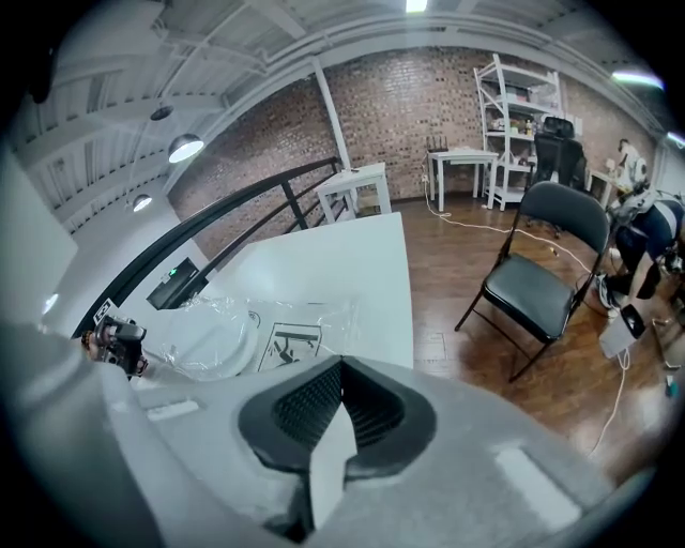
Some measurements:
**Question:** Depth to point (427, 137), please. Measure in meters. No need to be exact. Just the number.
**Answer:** 1.7

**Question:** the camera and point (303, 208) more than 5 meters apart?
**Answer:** No

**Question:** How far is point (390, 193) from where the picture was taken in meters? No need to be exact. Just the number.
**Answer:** 2.4

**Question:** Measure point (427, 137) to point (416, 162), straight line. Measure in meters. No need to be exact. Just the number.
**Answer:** 0.4

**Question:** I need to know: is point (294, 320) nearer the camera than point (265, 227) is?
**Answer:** Yes

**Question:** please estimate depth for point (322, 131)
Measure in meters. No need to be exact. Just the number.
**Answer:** 1.9

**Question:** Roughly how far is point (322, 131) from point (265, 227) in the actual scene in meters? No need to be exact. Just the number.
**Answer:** 2.3

